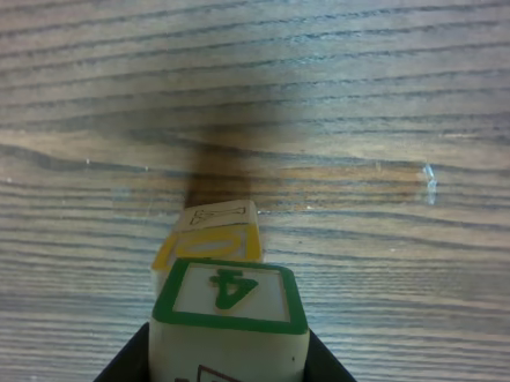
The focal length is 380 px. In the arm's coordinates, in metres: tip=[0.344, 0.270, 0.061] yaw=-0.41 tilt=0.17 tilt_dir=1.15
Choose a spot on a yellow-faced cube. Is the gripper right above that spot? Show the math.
Yellow-faced cube: pixel (212, 241)
Spot straight below the gripper: (236, 343)
Error right in the image ≈ -0.008 m
Error up in the image ≈ 0.017 m
Image right, in the arm's axes = (cos(yaw), sin(yaw)) = (cos(-0.41), sin(-0.41)) = (0.917, -0.399)
Image up, in the arm's axes = (-sin(yaw), cos(yaw)) = (0.399, 0.917)
Move = error right × image right + error up × image up = -0.008 × (0.917, -0.399) + 0.017 × (0.399, 0.917) = (-0.001, 0.019) m
New position = tip + move = (0.344, 0.270) + (-0.001, 0.019) = (0.343, 0.289) m
Length of the move = √((-0.001)² + 0.019²) = 0.019 m
Lined up (within 0.02 m)? 0.019 < 0.02, so yes
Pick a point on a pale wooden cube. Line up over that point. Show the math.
Pale wooden cube: pixel (231, 305)
Spot straight below the gripper: (236, 343)
Error right in the image ≈ -0.001 m
Error up in the image ≈ 0.017 m
Image right, in the arm's axes = (cos(yaw), sin(yaw)) = (cos(-0.41), sin(-0.41)) = (0.917, -0.399)
Image up, in the arm's axes = (-sin(yaw), cos(yaw)) = (0.399, 0.917)
Move = error right × image right + error up × image up = -0.001 × (0.917, -0.399) + 0.017 × (0.399, 0.917) = (0.006, 0.016) m
New position = tip + move = (0.344, 0.270) + (0.006, 0.016) = (0.350, 0.286) m
Length of the move = √(0.006² + 0.016²) = 0.017 m
Lined up before moving (within 0.02 m)? 0.017 < 0.02, so yes
